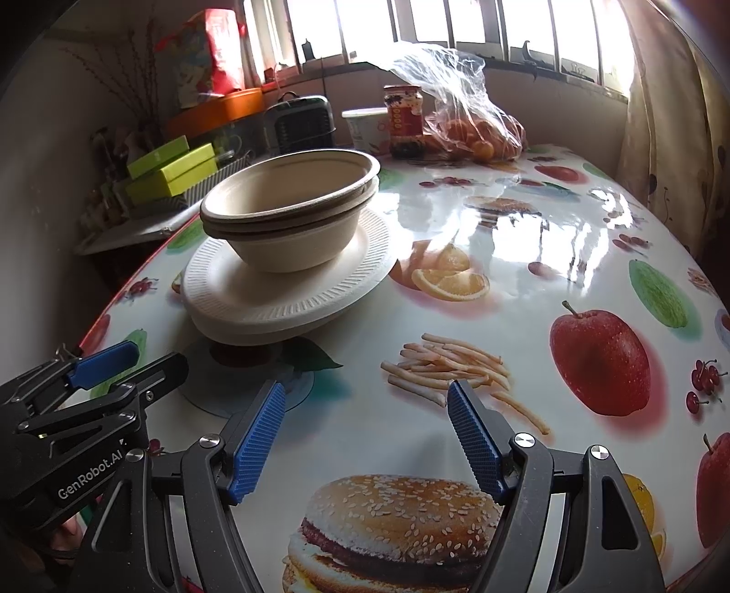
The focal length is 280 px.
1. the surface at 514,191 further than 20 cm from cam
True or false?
true
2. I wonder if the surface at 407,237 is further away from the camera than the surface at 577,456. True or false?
true
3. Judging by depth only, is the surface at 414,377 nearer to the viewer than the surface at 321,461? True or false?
false
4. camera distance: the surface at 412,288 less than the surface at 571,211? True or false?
true
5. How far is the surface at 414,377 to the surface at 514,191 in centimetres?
29.2 cm
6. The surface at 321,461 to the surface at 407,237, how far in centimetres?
18.9 cm
